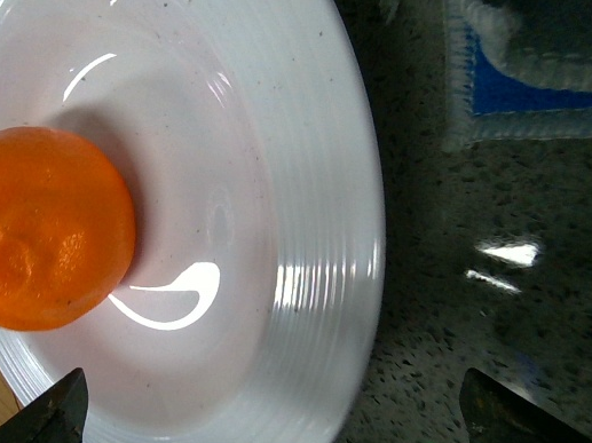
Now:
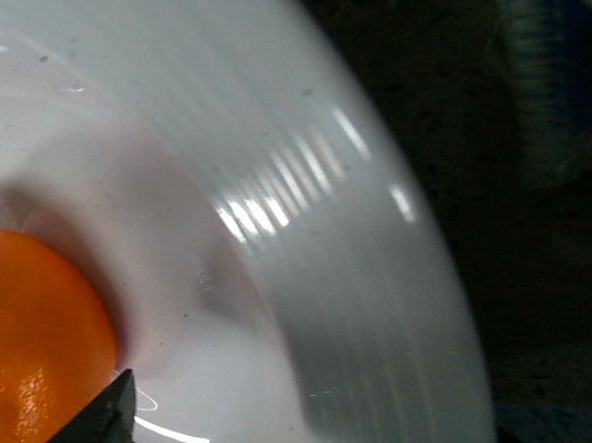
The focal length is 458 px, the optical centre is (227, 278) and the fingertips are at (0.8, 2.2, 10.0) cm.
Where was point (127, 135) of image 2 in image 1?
[198, 80]
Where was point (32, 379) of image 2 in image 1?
[74, 239]
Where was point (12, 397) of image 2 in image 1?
[54, 248]
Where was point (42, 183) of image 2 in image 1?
[118, 111]
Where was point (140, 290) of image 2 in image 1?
[167, 207]
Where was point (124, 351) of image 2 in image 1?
[138, 259]
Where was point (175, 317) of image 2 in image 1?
[189, 233]
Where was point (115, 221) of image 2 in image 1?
[165, 148]
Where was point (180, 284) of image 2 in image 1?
[201, 206]
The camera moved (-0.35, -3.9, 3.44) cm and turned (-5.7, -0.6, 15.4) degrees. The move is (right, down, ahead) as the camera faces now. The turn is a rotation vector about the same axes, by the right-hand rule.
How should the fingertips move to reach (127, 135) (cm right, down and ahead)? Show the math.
Match in image 1: (198, 80)
Lens distortion: small
Without the rotation = (198, 80) rotated by (5.7, 0.6, -15.4) degrees = (141, 39)
Disparity in y = 39 - 135 = -96 px
Pixels from centre = 39 - 278 = -239 px
Depth = (focal length * move down - pixels from centre * move ahead) / disparity = (458 * (-3.9) - (-239) * 3.44) / (-96) = (-1786.2 - (-822.16)) / (-96) = -964.04 / (-96) = 10.0 cm
Right of the camera = (x - centre x) * depth / focal length = (127 - 227) * 10.0 / 458 = -2.2 cm
Down from the camera = (y - centre y) * depth / focal length = (135 - 278) * 10.0 / 458 = -3.1 cm
Offset = (right, down, depth) - fingertips = (-2.2, -3.1, 10.0) - (0.8, 2.2, 10.0) = (-3.0, -5.3, 0.0) cm
Is that point where the fingertips would close? no
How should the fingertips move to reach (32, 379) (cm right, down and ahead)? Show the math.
Match in image 1: (74, 239)
Lens distortion: small
Without the rotation = (74, 239) rotated by (5.7, 0.6, -15.4) degrees = (67, 235)
Disparity in y = 235 - 379 = -144 px
Pixels from centre = 235 - 278 = -43 px
Depth = (focal length * move down - pixels from centre * move ahead) / disparity = (458 * (-3.9) - (-43) * 3.44) / (-144) = (-1786.2 - (-147.92)) / (-144) = -1638.28 / (-144) = 11.4 cm
Right of the camera = (x - centre x) * depth / focal length = (32 - 227) * 11.4 / 458 = -4.9 cm
Down from the camera = (y - centre y) * depth / focal length = (379 - 278) * 11.4 / 458 = 2.5 cm
Offset = (right, down, depth) - fingertips = (-4.9, 2.5, 11.4) - (0.8, 2.2, 10.0) = (-5.7, 0.3, 1.4) cm
Is that point where the fingertips would close? no
